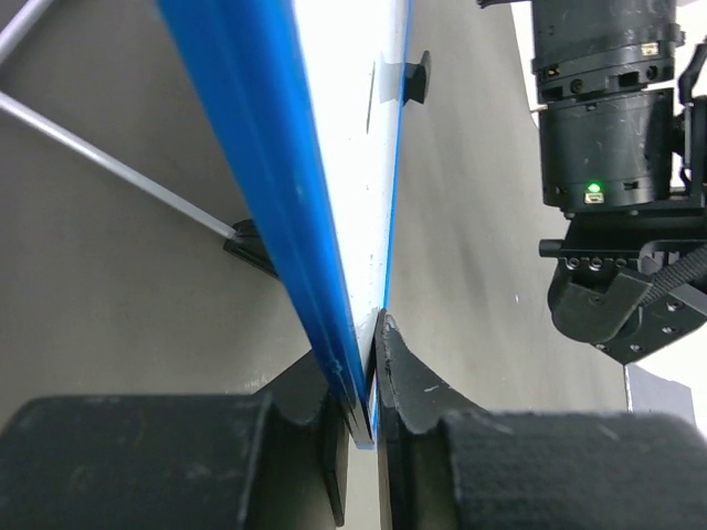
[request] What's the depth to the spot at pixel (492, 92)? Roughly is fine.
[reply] 0.38 m.
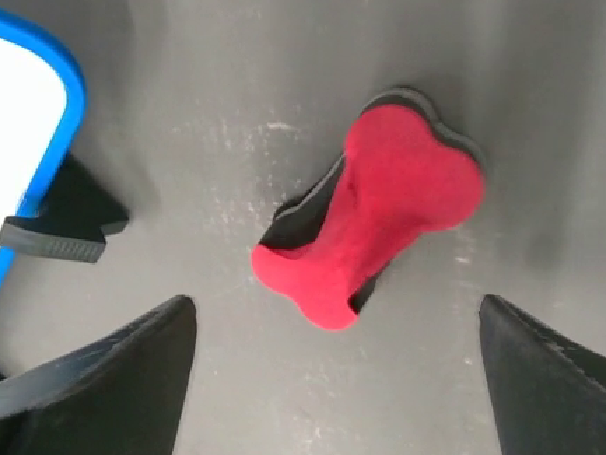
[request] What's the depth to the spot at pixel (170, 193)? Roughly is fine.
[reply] 0.20 m.
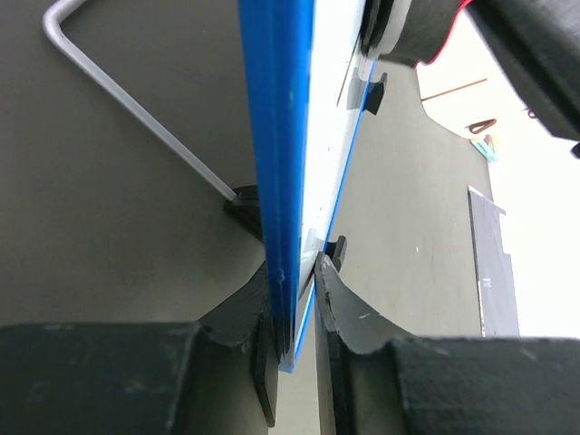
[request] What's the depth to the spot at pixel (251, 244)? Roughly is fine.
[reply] 0.19 m.
